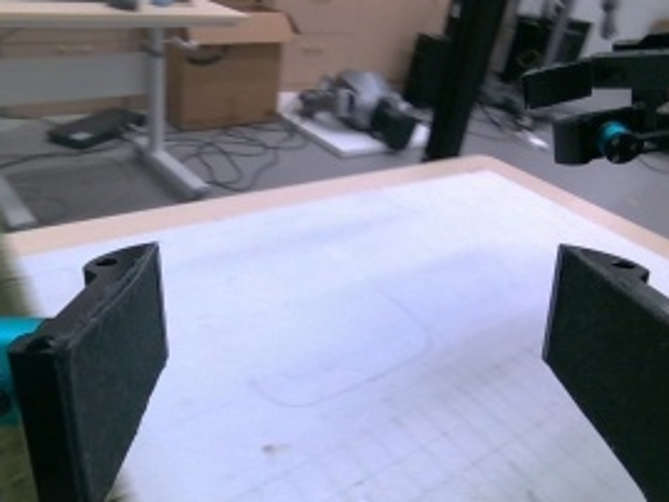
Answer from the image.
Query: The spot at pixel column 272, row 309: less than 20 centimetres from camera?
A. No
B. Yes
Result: A. No
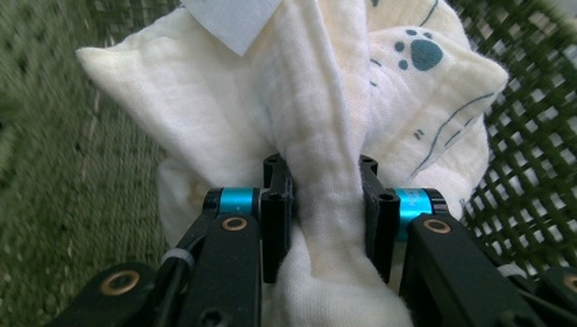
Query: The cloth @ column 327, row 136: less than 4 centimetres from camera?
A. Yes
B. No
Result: B. No
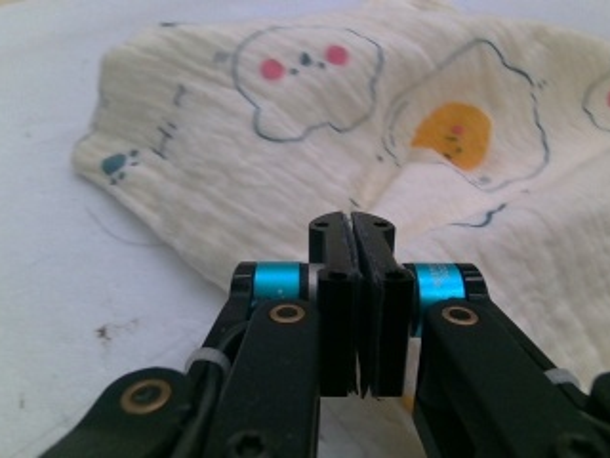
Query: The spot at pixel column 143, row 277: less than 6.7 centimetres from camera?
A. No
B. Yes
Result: A. No
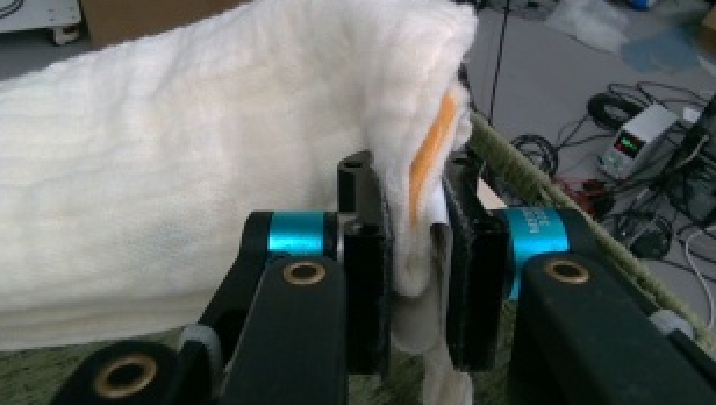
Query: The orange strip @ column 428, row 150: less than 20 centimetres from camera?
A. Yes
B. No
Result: A. Yes
